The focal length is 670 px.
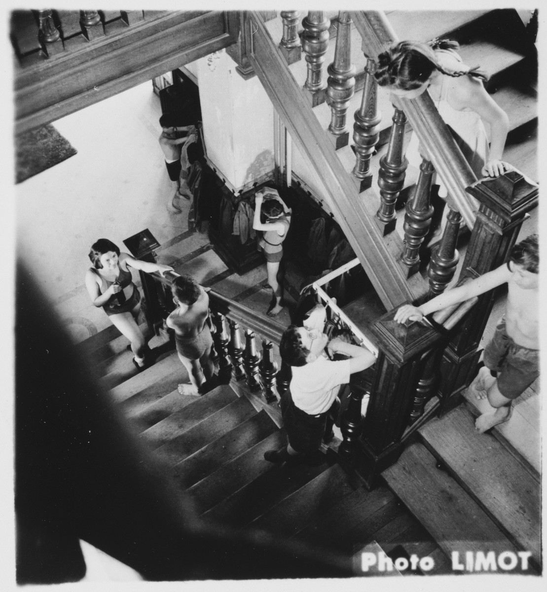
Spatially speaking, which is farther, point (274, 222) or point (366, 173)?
point (274, 222)

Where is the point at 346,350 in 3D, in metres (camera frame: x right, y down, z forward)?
(0.39, 0.29, 3.57)

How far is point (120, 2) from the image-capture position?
12.1ft

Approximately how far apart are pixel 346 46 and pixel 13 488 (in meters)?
2.83

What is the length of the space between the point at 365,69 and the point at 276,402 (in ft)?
7.38

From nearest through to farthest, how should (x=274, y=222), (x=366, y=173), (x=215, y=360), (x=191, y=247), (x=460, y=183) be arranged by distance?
(x=460, y=183), (x=366, y=173), (x=215, y=360), (x=274, y=222), (x=191, y=247)

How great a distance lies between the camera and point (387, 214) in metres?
3.76

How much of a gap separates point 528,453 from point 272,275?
11.2 ft

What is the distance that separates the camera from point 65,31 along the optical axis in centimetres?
405

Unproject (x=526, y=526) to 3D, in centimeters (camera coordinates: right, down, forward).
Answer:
(132, 120, 351)

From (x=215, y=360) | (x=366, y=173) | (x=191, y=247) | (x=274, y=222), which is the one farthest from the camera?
(x=191, y=247)

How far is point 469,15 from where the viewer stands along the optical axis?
4590mm

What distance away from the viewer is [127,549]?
3980 millimetres

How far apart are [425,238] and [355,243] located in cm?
43

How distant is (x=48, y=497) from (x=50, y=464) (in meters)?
0.28

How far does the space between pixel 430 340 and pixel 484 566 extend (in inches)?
53.6

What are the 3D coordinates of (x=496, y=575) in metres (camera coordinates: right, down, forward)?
(1.13, 1.42, 3.40)

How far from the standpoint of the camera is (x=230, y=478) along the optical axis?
4.23 metres

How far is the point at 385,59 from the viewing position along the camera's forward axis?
3.08m

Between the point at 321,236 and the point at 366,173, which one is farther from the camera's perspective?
the point at 321,236

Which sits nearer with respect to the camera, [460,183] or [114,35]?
[460,183]

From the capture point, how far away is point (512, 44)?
466 centimetres

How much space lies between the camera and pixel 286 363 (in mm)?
3457
